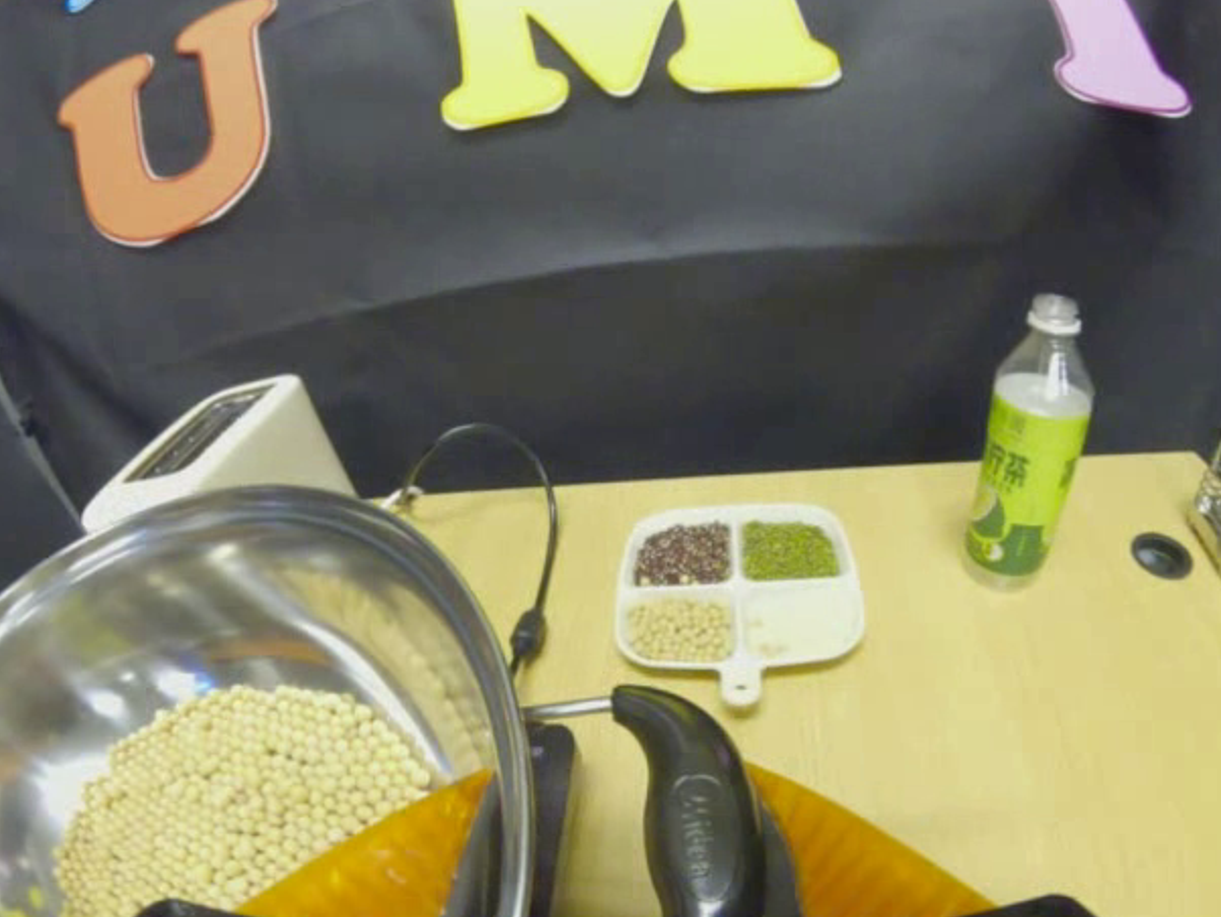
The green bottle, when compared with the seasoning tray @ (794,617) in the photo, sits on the right.
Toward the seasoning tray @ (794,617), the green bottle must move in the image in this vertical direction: down.
